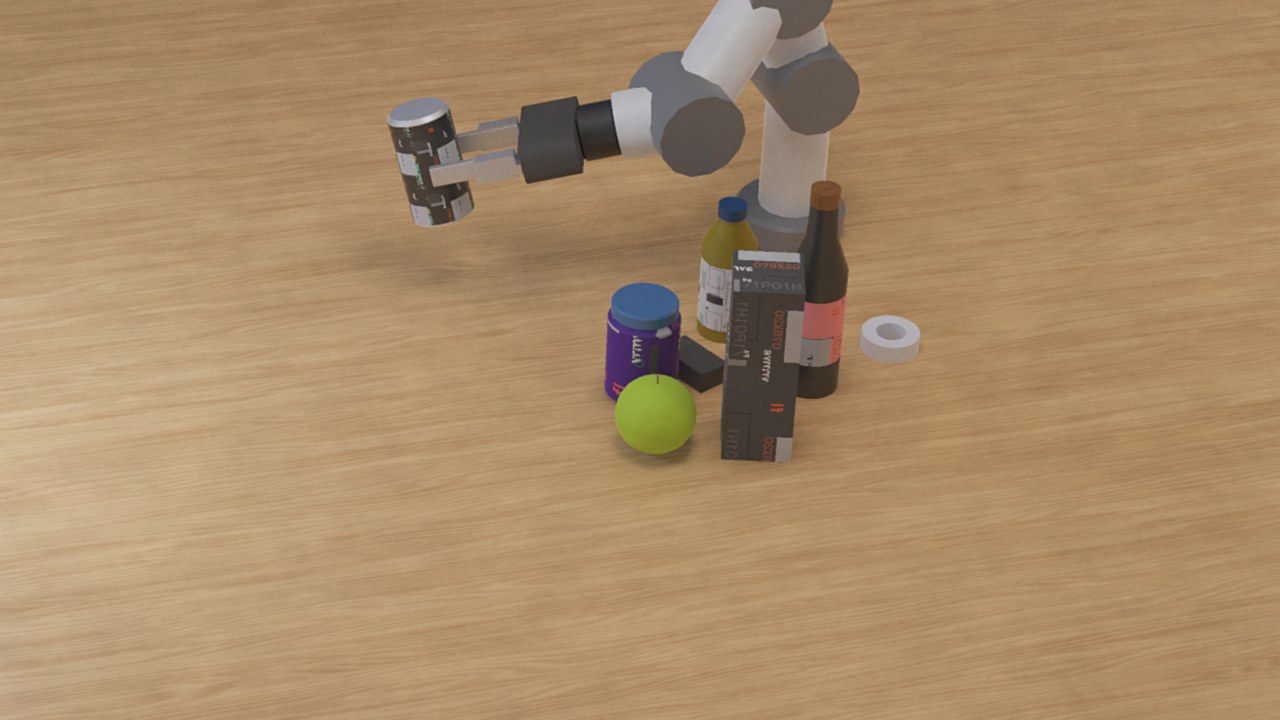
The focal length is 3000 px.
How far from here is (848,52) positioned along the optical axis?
365.8 cm

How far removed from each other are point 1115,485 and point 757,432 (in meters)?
0.355

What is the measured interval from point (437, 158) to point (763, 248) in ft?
1.325

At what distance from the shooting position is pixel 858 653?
8.889 feet

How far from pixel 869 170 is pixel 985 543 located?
0.695 m

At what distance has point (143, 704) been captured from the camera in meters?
2.608

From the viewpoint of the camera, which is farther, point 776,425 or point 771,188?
point 771,188

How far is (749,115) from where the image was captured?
11.540 ft

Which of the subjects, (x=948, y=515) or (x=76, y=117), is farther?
(x=76, y=117)

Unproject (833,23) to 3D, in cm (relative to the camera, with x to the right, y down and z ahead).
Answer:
(24.0, -41.7, 371.9)

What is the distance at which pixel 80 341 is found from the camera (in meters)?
3.067

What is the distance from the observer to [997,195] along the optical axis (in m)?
3.391

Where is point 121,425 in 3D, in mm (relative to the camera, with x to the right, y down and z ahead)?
(-510, 64, 2949)

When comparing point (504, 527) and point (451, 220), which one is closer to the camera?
point (504, 527)

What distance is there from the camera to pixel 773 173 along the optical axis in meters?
3.242

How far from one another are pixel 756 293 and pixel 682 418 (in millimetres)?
157

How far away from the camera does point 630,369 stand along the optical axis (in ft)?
9.773
